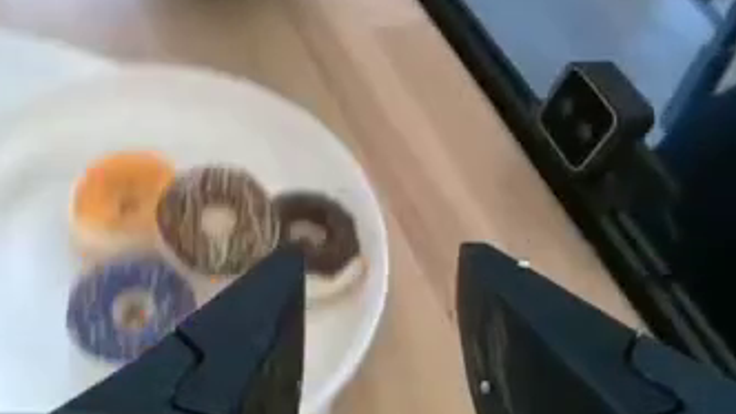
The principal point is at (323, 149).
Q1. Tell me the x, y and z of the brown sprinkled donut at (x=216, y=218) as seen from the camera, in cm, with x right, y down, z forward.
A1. (-4.4, 2.8, 29.1)

